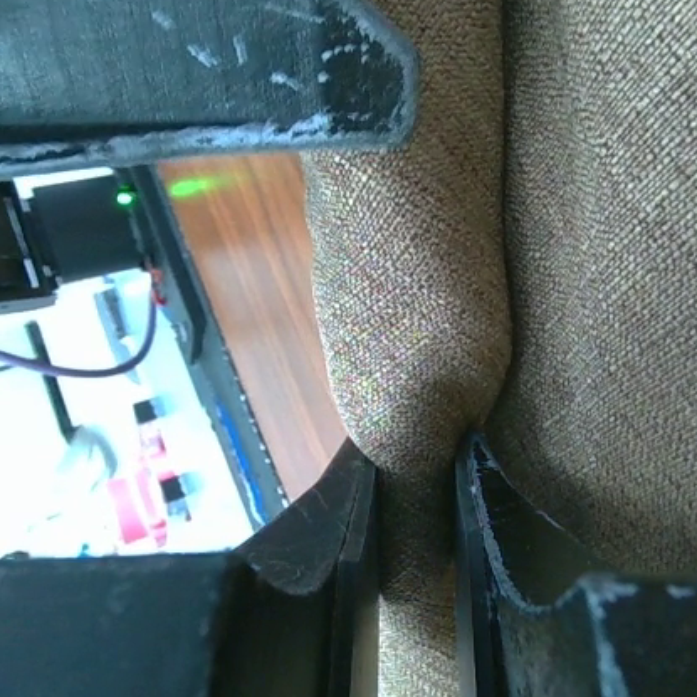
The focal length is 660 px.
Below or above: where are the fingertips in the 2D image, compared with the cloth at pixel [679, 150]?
Below.

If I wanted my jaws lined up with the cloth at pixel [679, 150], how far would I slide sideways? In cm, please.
Right 3.3 cm.

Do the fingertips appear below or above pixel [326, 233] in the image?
Below.

